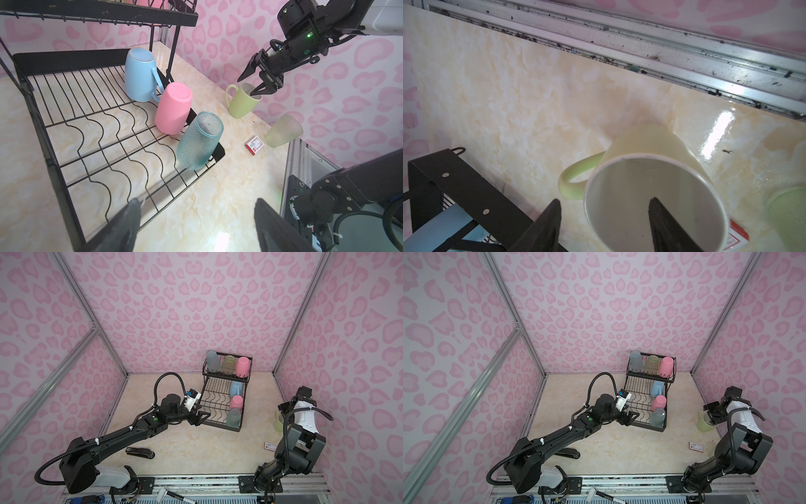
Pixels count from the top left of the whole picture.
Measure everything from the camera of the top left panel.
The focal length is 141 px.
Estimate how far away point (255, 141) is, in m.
0.48
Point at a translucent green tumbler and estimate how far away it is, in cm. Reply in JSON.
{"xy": [283, 131], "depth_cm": 45.8}
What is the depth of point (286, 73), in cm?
52.2
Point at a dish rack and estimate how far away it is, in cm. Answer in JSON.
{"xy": [66, 58], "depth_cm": 34.4}
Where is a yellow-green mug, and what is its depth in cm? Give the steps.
Location: (240, 104)
Edges: (227, 107), (253, 86)
Size in the image = √((253 − 227)² + (107 − 86)²) = 33 px
Real size ≈ 11.5 cm
Distance from the camera = focal length × real size ÷ size in the image = 141 × 11.5 ÷ 33 = 49.1 cm
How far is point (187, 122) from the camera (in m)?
0.40
